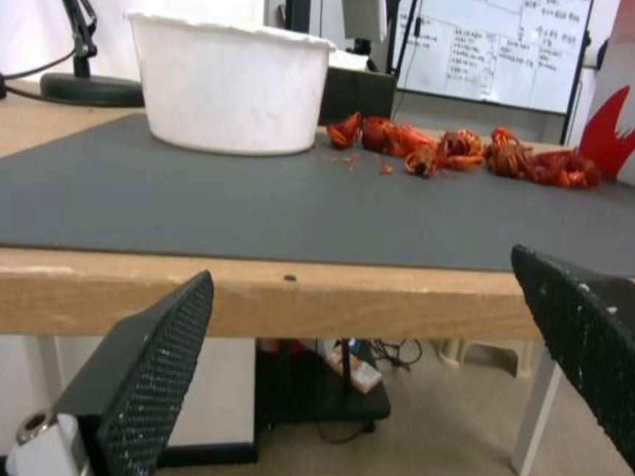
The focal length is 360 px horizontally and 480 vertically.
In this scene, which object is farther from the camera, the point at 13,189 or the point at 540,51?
the point at 540,51

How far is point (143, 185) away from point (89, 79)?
0.426 metres

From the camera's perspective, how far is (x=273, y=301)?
0.549ft

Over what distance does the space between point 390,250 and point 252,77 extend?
0.652 feet

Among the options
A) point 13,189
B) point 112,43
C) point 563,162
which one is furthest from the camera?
point 112,43

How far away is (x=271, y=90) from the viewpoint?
34.5cm

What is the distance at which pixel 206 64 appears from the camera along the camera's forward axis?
0.323 meters

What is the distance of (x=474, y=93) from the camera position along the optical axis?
8.371 feet

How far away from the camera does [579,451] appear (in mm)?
1179

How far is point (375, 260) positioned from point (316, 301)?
0.042m

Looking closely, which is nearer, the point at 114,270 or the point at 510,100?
the point at 114,270

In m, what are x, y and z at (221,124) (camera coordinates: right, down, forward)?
(-0.091, -0.081, 0.344)

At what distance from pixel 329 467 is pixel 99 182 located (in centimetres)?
98.5

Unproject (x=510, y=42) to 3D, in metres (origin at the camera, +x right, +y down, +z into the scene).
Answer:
(1.378, -1.047, 2.489)

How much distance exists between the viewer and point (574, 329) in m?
0.086

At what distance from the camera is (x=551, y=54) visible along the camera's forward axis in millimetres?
2542

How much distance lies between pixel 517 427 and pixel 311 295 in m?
1.378

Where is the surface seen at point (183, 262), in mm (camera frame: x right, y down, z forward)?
(-64, 9, 174)

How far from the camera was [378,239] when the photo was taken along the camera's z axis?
219 millimetres

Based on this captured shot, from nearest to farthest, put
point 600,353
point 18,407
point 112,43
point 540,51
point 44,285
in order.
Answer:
point 600,353, point 44,285, point 112,43, point 18,407, point 540,51

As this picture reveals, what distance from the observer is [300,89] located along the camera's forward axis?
36.4 cm

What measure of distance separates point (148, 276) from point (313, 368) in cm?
116.7

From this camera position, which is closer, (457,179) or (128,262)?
(128,262)
